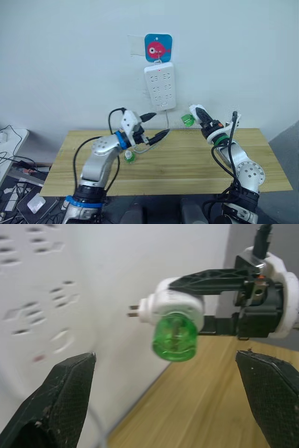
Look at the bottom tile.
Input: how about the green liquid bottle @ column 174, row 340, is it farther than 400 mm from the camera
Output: No
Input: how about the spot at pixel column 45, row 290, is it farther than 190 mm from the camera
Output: No
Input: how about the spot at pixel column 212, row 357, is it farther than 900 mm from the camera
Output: No
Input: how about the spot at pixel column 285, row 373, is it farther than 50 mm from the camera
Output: Yes
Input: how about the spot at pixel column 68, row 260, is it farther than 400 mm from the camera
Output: No
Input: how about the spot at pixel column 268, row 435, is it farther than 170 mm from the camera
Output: No
